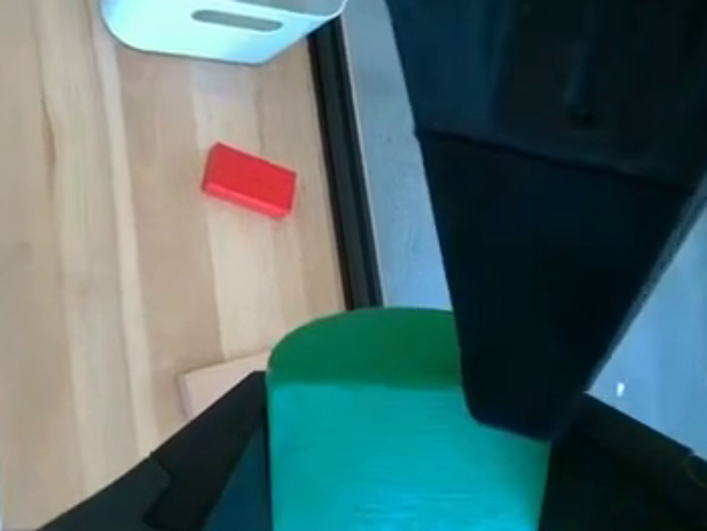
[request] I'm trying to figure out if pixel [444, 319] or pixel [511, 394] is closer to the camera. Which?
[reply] pixel [511, 394]
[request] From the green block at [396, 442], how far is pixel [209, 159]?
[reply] 366 millimeters
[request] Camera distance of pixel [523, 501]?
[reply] 92 millimeters
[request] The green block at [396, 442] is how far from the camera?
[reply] 89 millimeters
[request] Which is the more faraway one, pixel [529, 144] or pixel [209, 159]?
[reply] pixel [209, 159]
